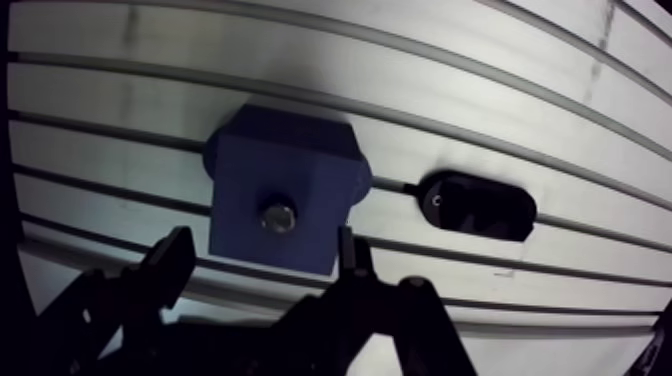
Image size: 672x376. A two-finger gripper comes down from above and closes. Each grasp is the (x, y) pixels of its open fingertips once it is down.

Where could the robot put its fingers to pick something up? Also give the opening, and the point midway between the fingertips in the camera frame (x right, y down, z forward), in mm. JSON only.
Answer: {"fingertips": [[470, 250], [494, 166]], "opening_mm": 73, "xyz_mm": [116, 10, 280]}

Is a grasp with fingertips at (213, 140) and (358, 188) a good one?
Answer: Yes

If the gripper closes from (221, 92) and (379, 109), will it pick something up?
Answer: No

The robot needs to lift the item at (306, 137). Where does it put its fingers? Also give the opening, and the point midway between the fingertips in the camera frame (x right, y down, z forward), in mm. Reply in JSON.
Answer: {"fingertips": [[209, 177], [356, 204]], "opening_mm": 90, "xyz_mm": [-29, -4, 226]}

